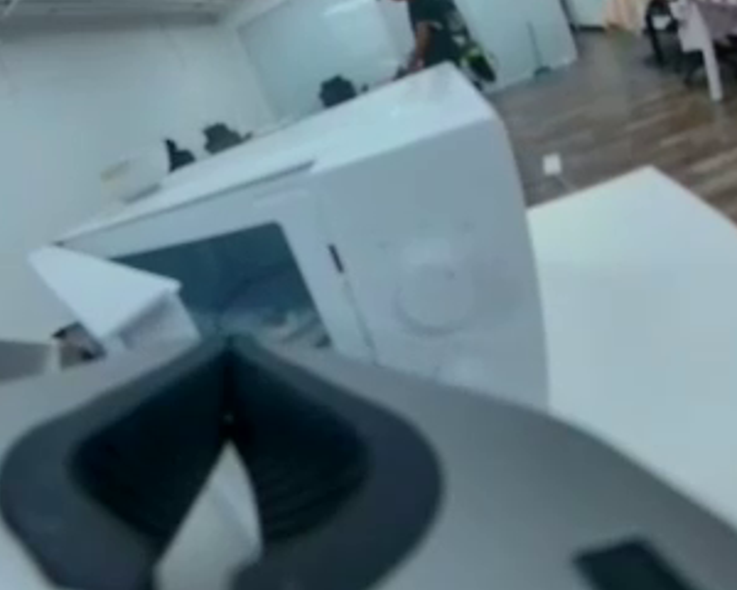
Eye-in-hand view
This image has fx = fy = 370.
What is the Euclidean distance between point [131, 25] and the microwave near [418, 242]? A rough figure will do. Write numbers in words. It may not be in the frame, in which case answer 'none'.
sixteen feet
